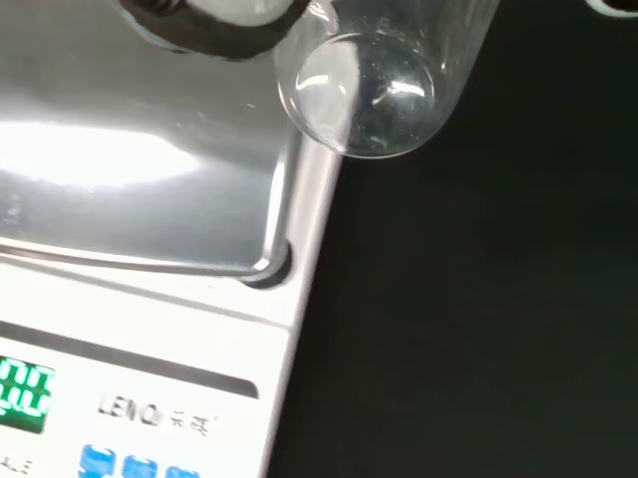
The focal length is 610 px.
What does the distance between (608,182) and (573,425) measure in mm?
126

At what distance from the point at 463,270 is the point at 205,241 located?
130 millimetres

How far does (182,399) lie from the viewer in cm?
23.1

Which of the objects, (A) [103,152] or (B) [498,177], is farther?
(B) [498,177]

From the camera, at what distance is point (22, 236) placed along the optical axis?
23.2cm

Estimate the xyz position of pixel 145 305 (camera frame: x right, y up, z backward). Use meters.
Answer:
(-0.070, -0.026, -0.244)

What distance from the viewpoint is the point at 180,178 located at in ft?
0.812

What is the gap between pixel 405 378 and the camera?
11.05 inches

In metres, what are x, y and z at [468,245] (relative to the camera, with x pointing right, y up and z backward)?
(0.072, -0.003, -0.301)

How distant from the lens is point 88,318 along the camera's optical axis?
0.786 feet

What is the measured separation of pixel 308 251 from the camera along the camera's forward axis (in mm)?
260

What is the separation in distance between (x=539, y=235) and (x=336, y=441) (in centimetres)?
14.2

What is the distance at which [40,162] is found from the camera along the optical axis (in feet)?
0.804

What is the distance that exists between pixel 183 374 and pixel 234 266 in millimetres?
46

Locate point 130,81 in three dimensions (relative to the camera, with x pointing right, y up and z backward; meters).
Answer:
(-0.083, 0.069, -0.265)

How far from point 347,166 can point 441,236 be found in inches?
2.32

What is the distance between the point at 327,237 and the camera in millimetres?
299

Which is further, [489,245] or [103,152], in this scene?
[489,245]

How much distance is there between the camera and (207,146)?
0.839 feet

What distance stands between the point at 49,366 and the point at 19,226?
5.4cm
